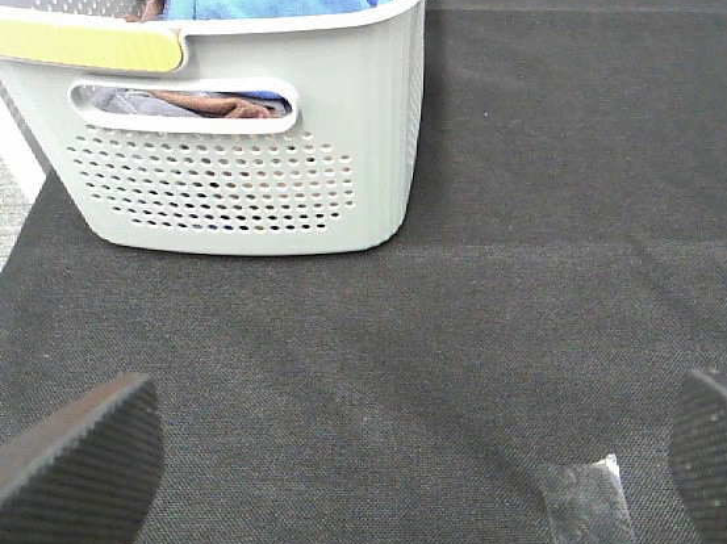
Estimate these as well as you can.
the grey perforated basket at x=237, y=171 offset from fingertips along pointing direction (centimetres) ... 27.4
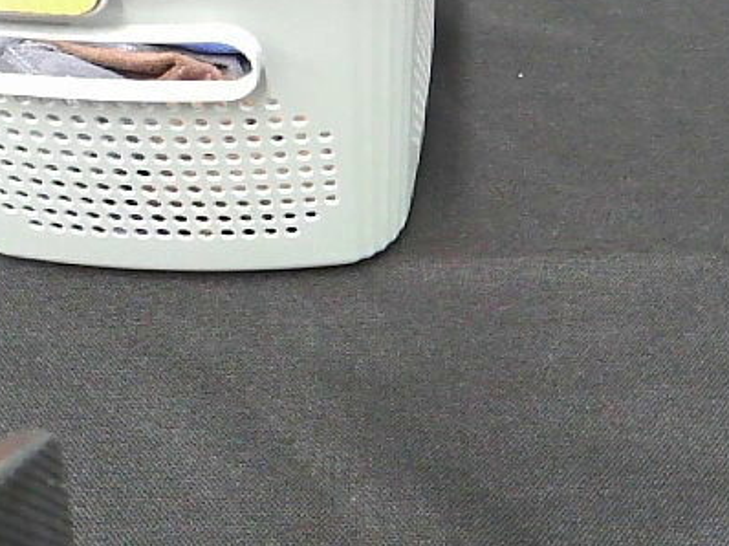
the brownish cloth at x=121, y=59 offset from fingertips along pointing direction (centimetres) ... 39.1
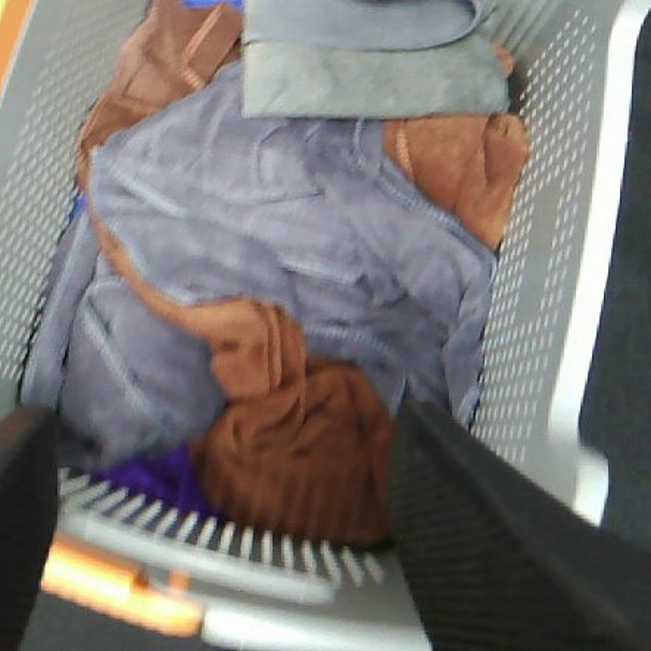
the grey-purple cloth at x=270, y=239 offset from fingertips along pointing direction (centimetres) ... 29.6
